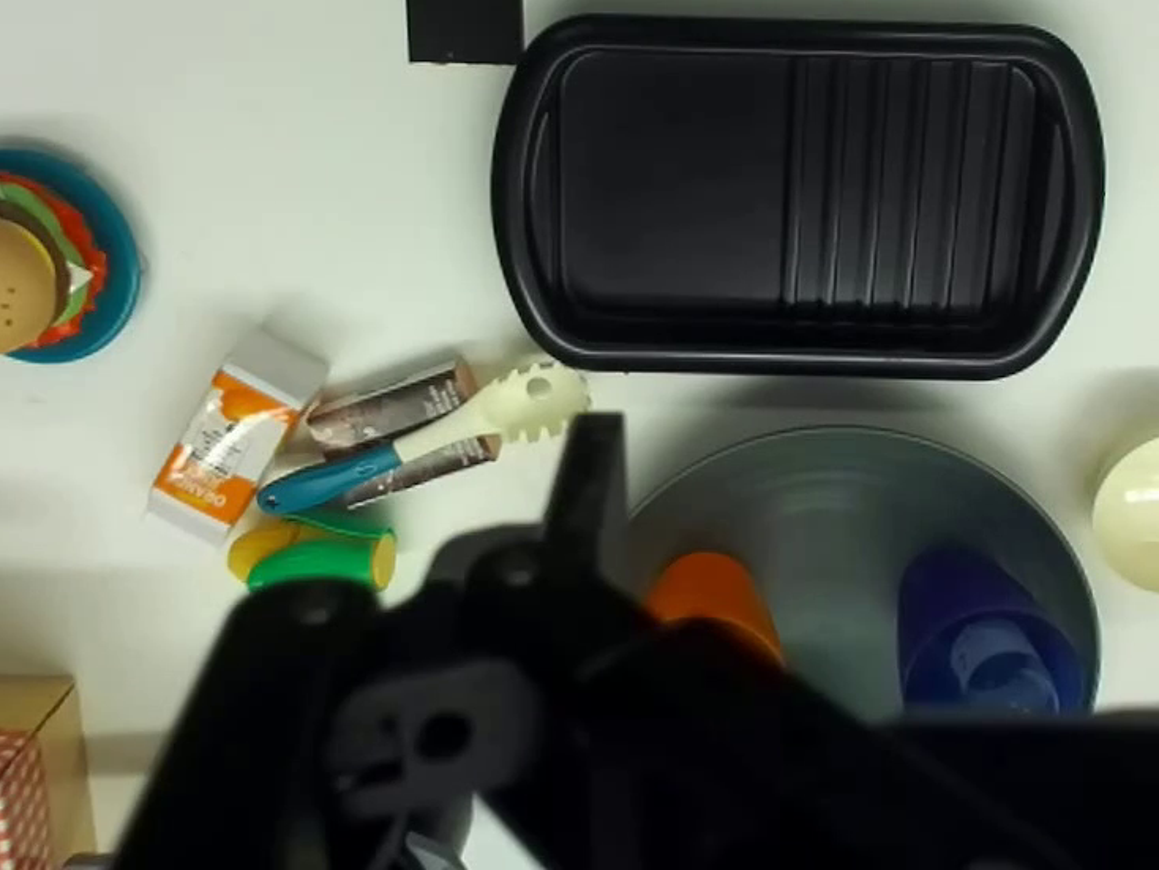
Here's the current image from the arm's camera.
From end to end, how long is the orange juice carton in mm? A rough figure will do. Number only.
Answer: 91
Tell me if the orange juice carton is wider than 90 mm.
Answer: Nope.
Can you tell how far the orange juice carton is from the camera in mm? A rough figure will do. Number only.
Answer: 496
